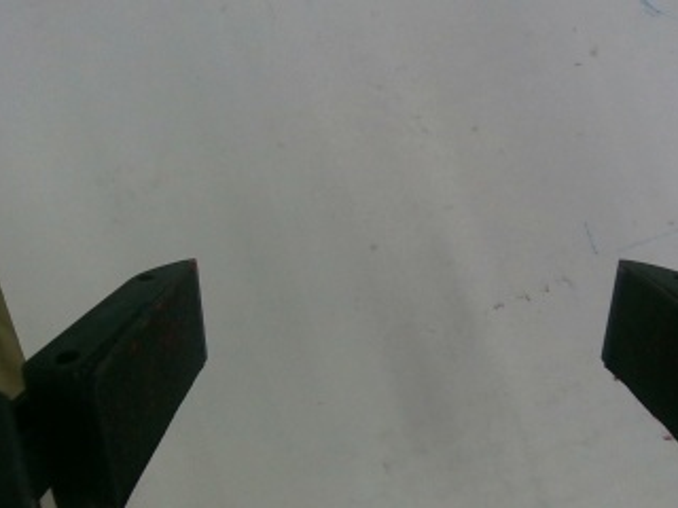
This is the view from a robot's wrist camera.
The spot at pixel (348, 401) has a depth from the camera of 19.5 cm.
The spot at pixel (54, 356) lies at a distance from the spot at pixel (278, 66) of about 16.7 cm.
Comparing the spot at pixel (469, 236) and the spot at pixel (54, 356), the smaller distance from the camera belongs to the spot at pixel (54, 356).
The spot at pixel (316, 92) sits 19.7 cm from the camera.
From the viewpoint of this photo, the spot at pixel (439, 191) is 19.1 cm away.
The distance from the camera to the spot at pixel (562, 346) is 18.4 cm.
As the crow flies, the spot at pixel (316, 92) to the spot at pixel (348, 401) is 13.2 cm.
